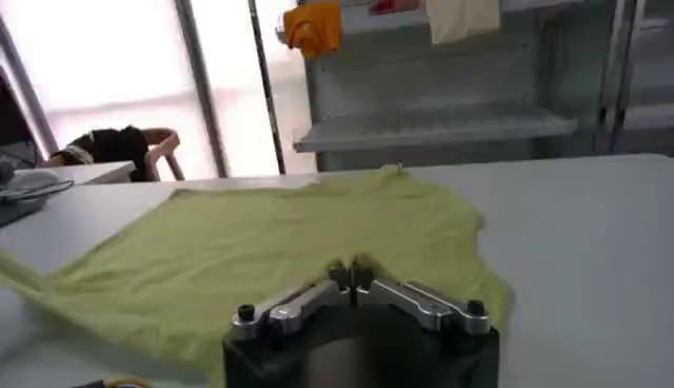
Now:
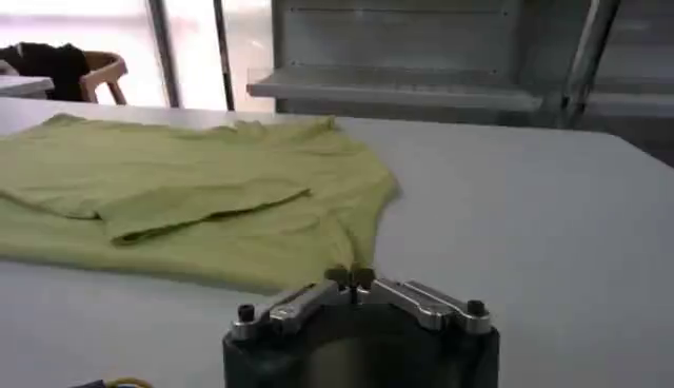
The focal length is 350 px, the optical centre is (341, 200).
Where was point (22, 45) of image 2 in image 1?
[93, 133]
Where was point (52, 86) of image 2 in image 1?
[134, 169]
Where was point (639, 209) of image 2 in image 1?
out of view
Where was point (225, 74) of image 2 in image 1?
[274, 134]
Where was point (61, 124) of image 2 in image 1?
[163, 204]
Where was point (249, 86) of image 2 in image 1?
[296, 144]
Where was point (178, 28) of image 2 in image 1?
[220, 99]
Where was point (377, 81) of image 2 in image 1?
[412, 124]
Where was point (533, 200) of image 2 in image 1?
[601, 228]
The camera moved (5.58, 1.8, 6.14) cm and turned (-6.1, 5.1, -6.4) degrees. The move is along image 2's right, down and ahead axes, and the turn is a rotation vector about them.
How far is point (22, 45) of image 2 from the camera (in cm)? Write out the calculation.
Match in image 1: (93, 133)
Lens distortion: small
Without the rotation = (93, 133) rotated by (6.1, -5.1, 6.4) degrees = (46, 55)
Shift in x = 46 - 22 = 24 px
Pixels from centre = 46 - 341 = -295 px
Depth = (focal length · move right - pixels from centre · move ahead) / shift = (350 · 5.58 - (-295) · 6.14) / 24 = (1953 - (-1811.3)) / 24 = 3764.3 / 24 = 156.8 cm
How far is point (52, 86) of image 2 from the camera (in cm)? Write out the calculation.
Match in image 1: (134, 169)
Lens distortion: small
Without the rotation = (134, 169) rotated by (6.1, -5.1, 6.4) degrees = (92, 101)
Shift in x = 92 - 52 = 40 px
Pixels from centre = 92 - 341 = -249 px
Depth = (focal length · move right - pixels from centre · move ahead) / shift = (350 · 5.58 - (-249) · 6.14) / 40 = (1953 - (-1528.86)) / 40 = 3481.86 / 40 = 87.0 cm
